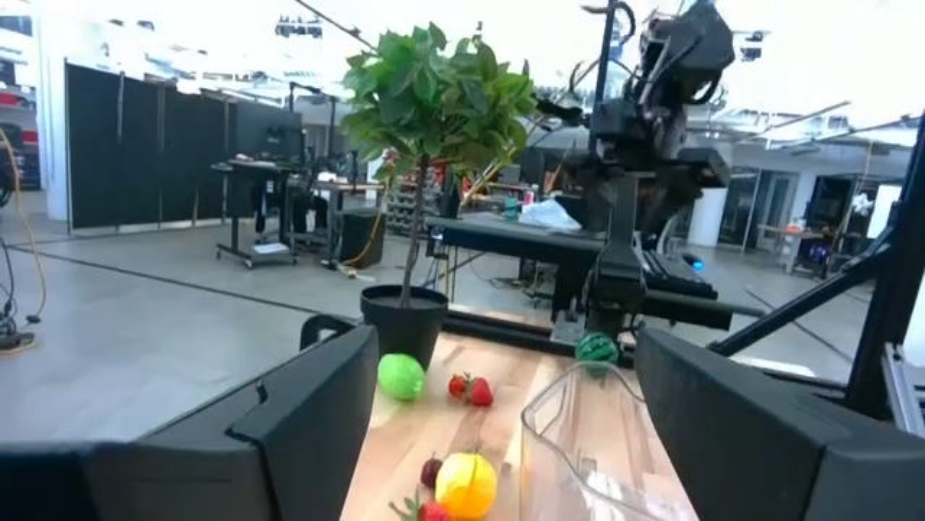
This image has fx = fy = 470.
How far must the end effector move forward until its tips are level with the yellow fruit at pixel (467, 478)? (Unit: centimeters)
19.5 centimeters
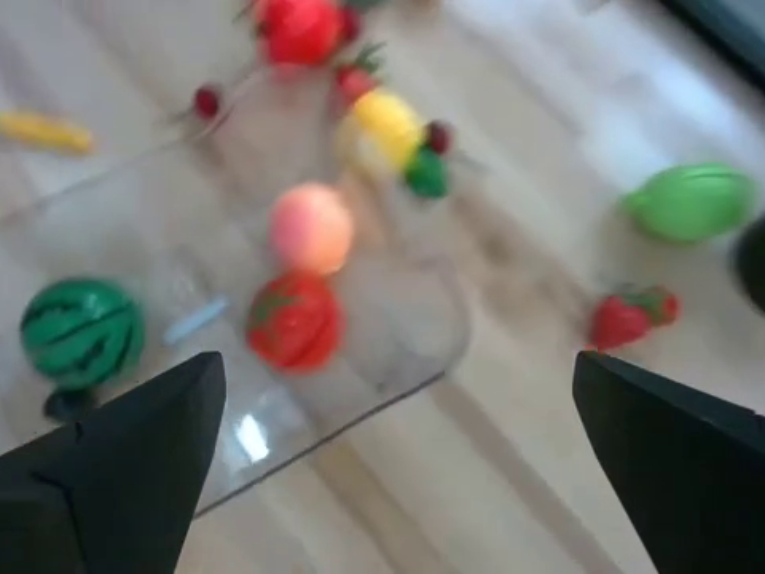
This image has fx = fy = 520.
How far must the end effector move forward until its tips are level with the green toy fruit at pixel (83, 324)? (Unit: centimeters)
14.3 centimeters
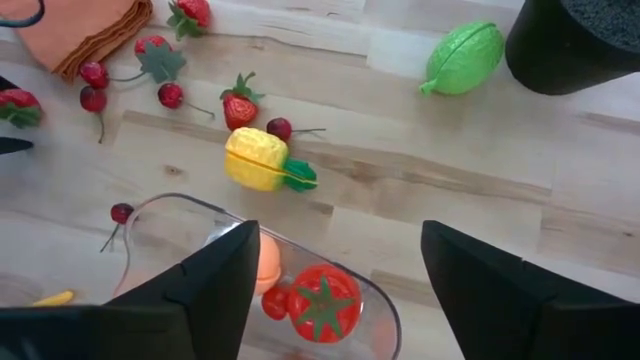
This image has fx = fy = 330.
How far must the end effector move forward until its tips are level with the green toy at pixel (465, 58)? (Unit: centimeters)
17.5 centimeters
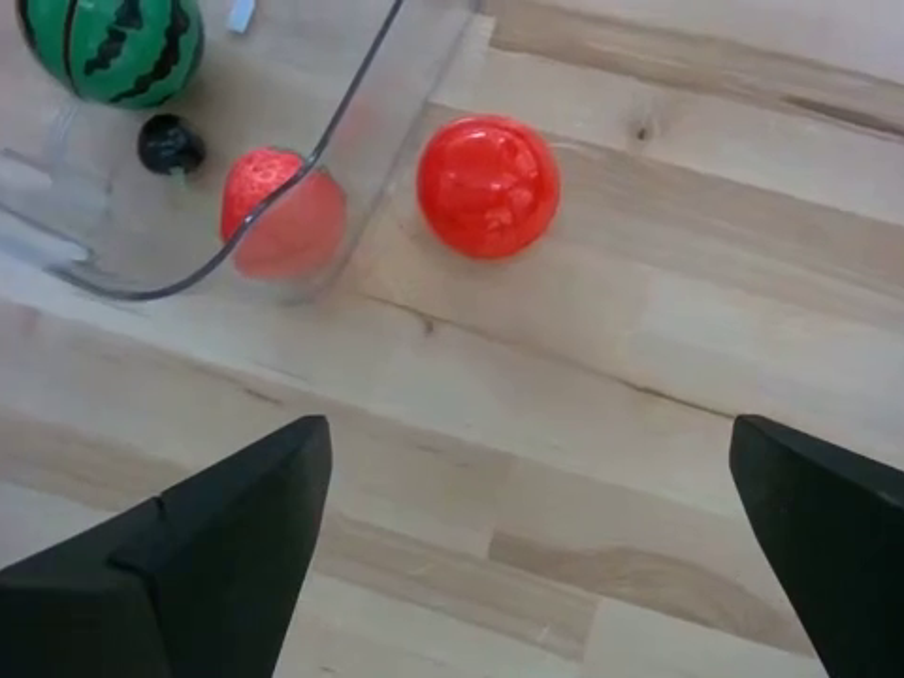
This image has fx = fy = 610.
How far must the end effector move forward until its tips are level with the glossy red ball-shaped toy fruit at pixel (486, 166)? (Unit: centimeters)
13.3 centimeters
